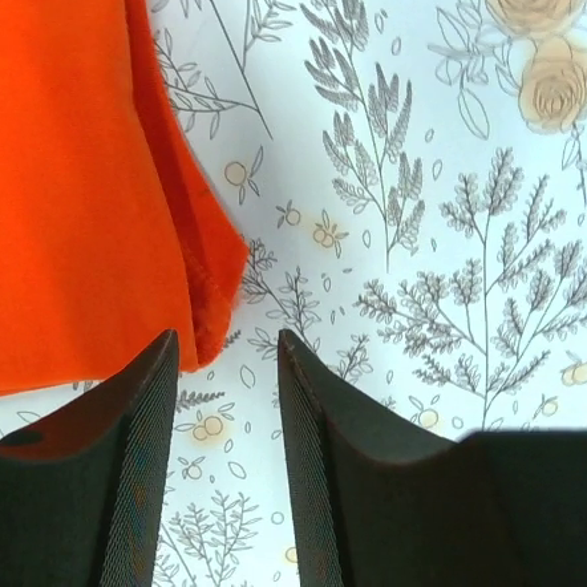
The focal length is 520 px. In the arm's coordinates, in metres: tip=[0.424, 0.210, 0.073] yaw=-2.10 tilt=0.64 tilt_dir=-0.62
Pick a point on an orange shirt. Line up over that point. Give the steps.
Orange shirt: pixel (16, 221)
Where the gripper would land: (219, 291)
Error right in the picture ≈ -0.072 m
Error up in the picture ≈ 0.028 m
Picture right, in the arm's axes = (cos(yaw), sin(yaw)) = (cos(-2.10), sin(-2.10)) = (-0.505, -0.863)
Picture up, in the arm's axes = (-sin(yaw), cos(yaw)) = (0.863, -0.505)
Move = error right * picture right + error up * picture up = -0.072 * (-0.505, -0.863) + 0.028 * (0.863, -0.505) = (0.061, 0.048) m
Goal = tip + move = (0.424, 0.210) + (0.061, 0.048) = (0.485, 0.258) m
Distance to move = sqrt(0.061^2 + 0.048^2) = 0.078 m
Lined up to begin with (within 0.02 m)? 0.078 >= 0.02, so no
